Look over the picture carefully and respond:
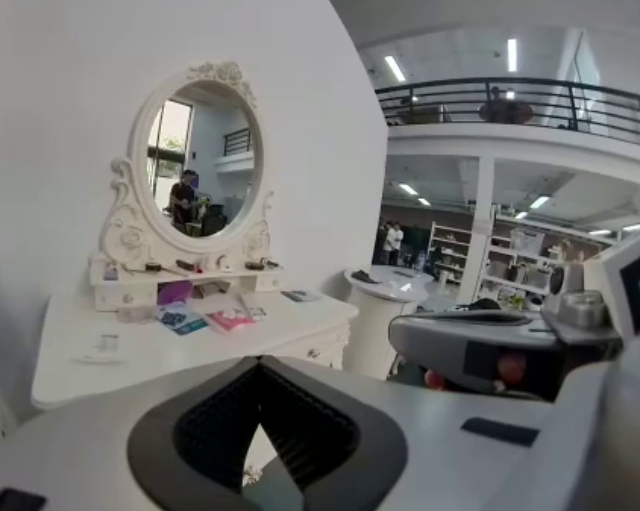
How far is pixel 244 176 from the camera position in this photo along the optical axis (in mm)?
855

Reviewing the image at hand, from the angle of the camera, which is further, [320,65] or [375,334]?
[375,334]

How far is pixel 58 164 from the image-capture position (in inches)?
12.44

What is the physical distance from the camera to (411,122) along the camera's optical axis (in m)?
3.54

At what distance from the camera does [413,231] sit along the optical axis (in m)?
6.29

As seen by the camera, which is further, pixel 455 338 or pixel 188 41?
pixel 188 41

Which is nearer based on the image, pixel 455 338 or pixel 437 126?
pixel 455 338

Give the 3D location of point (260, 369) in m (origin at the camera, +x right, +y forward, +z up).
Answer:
(-0.025, 0.095, -0.052)

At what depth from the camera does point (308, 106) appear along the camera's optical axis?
1046 millimetres

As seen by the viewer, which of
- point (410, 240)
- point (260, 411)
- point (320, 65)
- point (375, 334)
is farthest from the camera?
point (410, 240)

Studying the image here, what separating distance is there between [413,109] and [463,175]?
5.418 ft

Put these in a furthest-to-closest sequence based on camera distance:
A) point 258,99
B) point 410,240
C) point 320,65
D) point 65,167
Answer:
point 410,240 > point 320,65 > point 258,99 > point 65,167

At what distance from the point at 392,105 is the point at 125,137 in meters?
4.33

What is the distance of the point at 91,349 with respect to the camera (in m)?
0.28

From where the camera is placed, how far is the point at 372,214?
1.95m

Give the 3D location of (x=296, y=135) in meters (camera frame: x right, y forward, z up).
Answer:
(-0.090, 1.011, 0.567)

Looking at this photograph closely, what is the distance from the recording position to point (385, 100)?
3616 mm

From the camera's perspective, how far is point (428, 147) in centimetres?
333.4

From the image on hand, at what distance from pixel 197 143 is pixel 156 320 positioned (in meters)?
0.59

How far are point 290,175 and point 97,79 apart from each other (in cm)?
83.0

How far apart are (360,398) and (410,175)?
5.62 metres

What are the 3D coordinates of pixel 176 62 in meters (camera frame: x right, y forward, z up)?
(-0.414, 0.495, 0.627)

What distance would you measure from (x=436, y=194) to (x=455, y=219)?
97.7 cm
